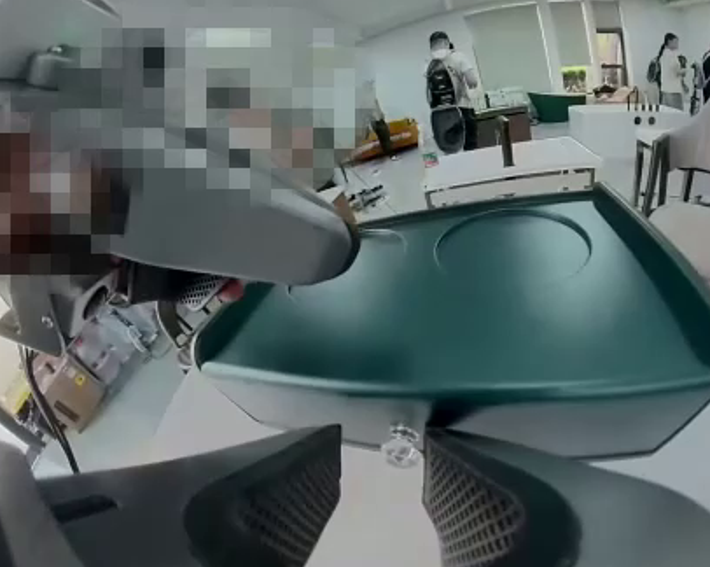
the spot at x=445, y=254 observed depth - 5.2 inches.
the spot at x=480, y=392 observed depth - 3.4 inches.
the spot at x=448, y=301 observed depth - 4.1 inches.
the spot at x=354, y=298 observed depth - 5.3 inches.
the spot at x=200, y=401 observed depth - 9.0 inches.
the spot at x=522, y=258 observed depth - 4.3 inches.
